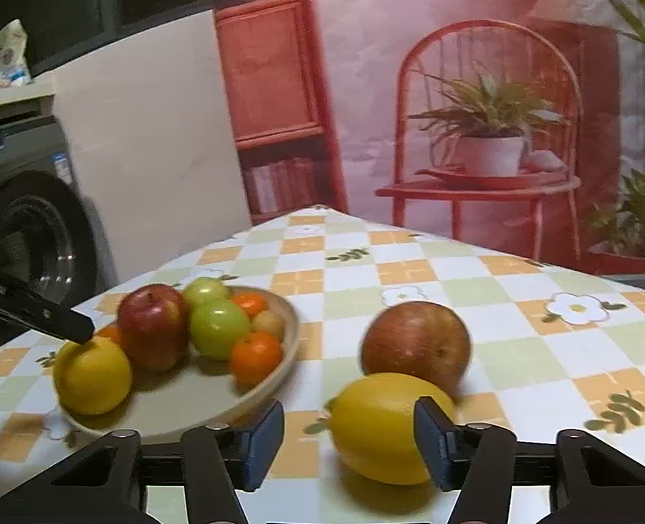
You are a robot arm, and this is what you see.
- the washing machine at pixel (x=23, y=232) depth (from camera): 1105 mm.
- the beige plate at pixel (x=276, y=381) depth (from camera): 261 mm.
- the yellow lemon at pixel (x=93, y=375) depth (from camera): 250 mm.
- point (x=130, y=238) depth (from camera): 1358 mm.
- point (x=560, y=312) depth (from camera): 316 mm.
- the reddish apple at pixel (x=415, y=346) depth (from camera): 224 mm.
